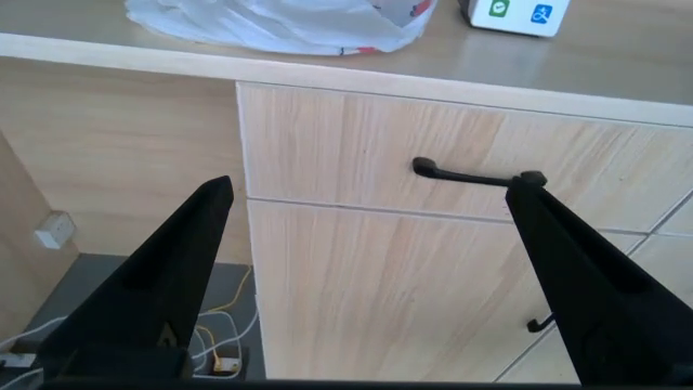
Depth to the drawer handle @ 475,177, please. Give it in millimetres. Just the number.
316
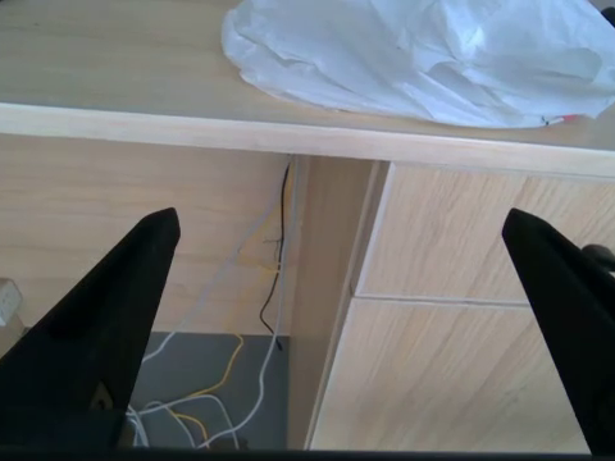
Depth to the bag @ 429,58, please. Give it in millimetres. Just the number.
212
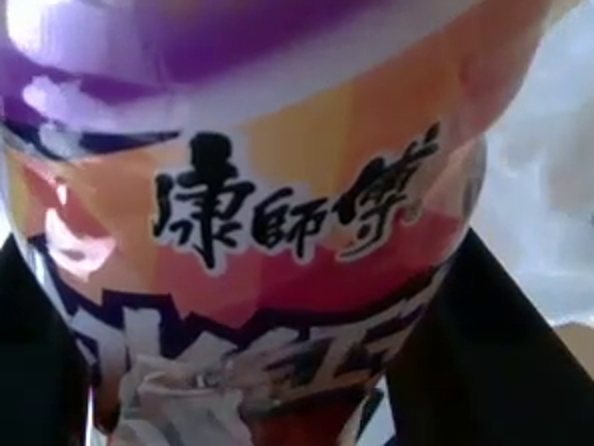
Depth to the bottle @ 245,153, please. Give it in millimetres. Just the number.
59
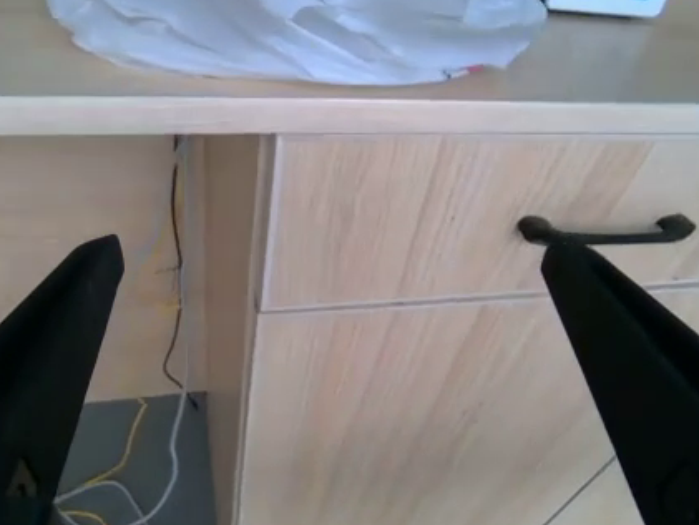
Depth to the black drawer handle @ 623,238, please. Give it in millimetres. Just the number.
348
